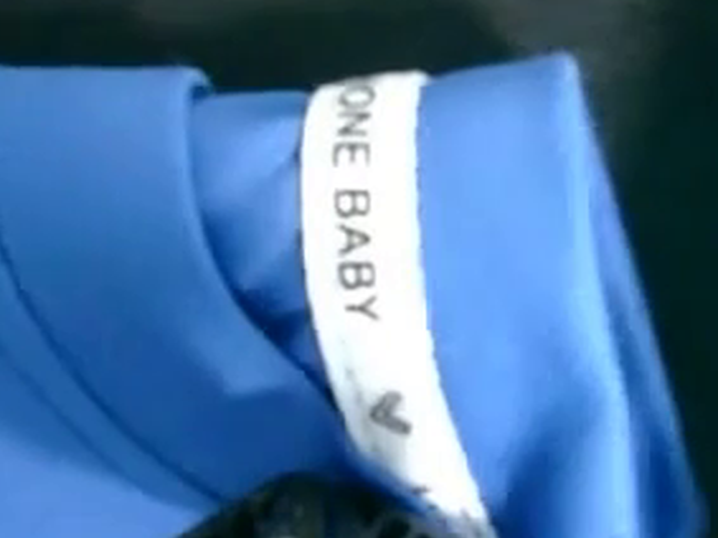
The camera is separated from the point at (x=534, y=485) by 120 millimeters.
In camera coordinates, the point at (x=394, y=62) has a depth of 139 millimeters.
Seen from the camera, the point at (x=648, y=422) lies at a depth of 123 millimeters.
The range from the camera to the point at (x=178, y=407) is 125 millimeters.
